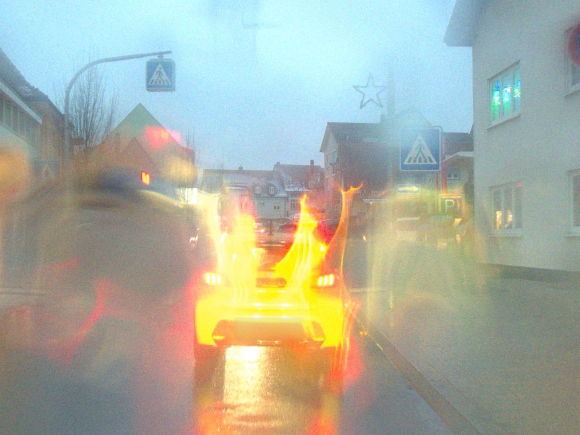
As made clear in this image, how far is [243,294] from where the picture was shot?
25.1 feet

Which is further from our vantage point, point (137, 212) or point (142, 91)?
point (137, 212)

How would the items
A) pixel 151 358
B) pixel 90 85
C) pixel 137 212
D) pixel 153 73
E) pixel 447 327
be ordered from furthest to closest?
pixel 137 212 > pixel 90 85 > pixel 153 73 > pixel 447 327 > pixel 151 358

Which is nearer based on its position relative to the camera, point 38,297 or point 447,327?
point 447,327

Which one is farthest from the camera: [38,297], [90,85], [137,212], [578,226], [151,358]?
[137,212]

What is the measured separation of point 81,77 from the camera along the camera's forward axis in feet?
64.1

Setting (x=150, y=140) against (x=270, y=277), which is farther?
(x=150, y=140)

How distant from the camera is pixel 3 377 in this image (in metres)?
7.51

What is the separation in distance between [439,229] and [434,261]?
1.06 metres

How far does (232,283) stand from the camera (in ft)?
25.3

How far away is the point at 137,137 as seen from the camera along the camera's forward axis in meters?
75.9

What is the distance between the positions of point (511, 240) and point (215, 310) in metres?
12.3

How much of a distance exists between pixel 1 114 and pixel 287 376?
27877mm

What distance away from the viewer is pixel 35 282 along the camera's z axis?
765 inches

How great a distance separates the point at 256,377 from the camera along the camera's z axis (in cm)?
747

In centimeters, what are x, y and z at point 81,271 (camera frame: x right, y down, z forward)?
(-666, 165, 2296)

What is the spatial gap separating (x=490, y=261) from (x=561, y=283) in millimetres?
4474

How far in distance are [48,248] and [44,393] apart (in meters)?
27.2

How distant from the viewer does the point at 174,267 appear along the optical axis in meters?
37.1

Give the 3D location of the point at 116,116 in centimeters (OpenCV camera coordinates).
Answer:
(-581, -323, 2415)

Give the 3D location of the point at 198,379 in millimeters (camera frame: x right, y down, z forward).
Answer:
(-949, 1591, 7461)

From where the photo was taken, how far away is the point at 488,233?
64.8 ft

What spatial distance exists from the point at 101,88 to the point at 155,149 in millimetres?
52896
